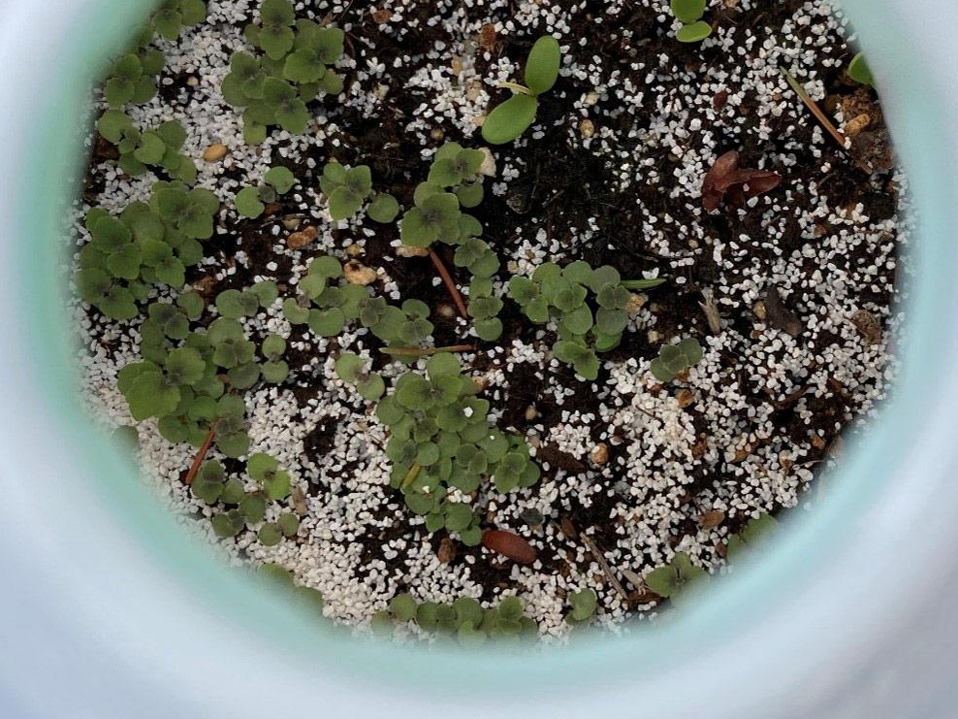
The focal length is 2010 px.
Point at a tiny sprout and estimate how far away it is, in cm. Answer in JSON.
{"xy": [576, 309], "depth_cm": 21.7}
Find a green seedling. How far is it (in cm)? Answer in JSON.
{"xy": [449, 447], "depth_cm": 22.0}
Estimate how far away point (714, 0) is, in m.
0.218
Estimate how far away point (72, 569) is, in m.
0.166
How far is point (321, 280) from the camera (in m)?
0.217
